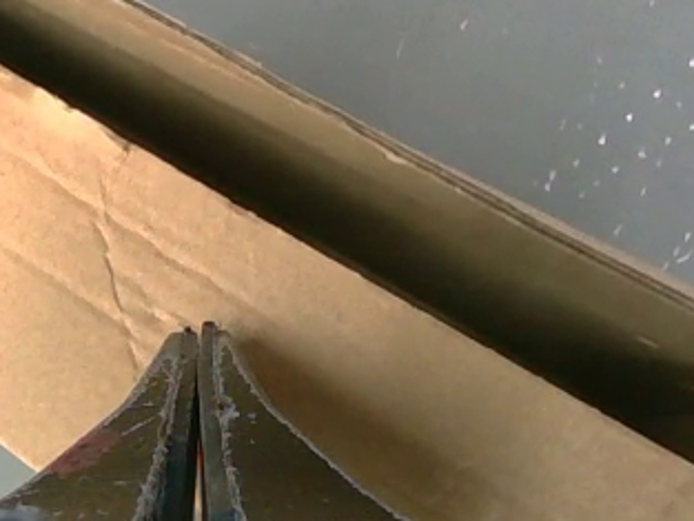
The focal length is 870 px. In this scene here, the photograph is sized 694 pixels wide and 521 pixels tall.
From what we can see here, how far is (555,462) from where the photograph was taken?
13.6 cm

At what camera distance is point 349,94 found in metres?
0.328

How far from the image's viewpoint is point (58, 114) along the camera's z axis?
0.511 ft

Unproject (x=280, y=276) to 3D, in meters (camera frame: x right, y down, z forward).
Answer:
(-0.011, 0.003, 0.146)

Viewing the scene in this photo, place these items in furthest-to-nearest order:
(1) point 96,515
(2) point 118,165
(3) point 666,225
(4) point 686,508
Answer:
1. (3) point 666,225
2. (2) point 118,165
3. (4) point 686,508
4. (1) point 96,515

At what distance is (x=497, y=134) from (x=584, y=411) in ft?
0.640

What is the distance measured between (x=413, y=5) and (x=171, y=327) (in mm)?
216

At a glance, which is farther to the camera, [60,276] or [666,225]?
[666,225]

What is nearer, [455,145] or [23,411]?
[23,411]

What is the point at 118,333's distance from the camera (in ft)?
0.485

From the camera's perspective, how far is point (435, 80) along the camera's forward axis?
1.063 ft

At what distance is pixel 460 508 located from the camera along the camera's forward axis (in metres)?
0.137

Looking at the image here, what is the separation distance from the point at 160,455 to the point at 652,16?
0.907 feet

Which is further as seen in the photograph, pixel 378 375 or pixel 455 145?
pixel 455 145

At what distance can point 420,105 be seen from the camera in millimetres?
324

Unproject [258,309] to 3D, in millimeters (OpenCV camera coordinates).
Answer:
(-15, 8, 146)

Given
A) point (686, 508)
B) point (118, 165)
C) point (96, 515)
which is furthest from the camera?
point (118, 165)

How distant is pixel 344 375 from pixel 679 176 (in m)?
0.206

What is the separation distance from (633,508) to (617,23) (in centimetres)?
22.5

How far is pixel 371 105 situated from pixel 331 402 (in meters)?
0.202

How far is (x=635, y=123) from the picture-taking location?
31.2 centimetres

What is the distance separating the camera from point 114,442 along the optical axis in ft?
0.308

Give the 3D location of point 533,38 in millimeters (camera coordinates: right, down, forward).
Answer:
(66, -79, 320)
